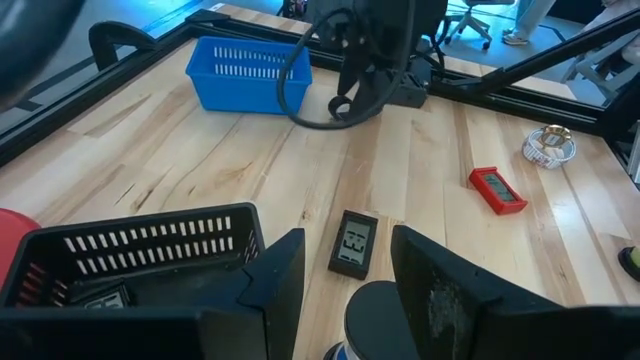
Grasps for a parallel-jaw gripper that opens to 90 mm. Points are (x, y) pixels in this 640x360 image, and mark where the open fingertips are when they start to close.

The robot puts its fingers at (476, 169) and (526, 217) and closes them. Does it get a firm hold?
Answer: Yes

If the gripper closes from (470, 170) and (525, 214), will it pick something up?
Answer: Yes

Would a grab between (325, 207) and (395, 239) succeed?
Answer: Yes

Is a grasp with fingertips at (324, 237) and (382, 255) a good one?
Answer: Yes

